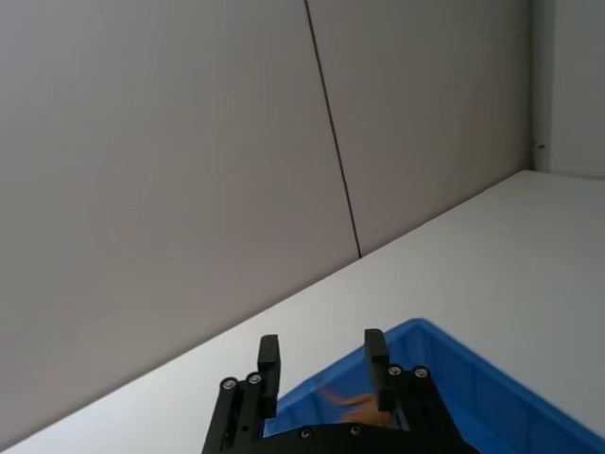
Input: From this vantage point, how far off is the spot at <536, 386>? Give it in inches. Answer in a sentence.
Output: Along the camera's viewing axis, the spot at <536, 386> is 13.2 in out.
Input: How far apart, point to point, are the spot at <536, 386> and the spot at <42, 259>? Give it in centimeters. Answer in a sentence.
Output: A straight line from the spot at <536, 386> to the spot at <42, 259> would be 50.5 cm long.
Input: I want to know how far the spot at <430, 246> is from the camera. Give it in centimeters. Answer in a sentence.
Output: Seen from the camera, the spot at <430, 246> lies at a depth of 58.5 cm.
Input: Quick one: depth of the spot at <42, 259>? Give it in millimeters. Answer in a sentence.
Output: The z-distance from the camera to the spot at <42, 259> is 393 mm.
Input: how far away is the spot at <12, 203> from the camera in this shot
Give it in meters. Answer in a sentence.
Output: In camera coordinates, the spot at <12, 203> has a depth of 0.369 m.
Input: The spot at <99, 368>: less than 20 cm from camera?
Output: no
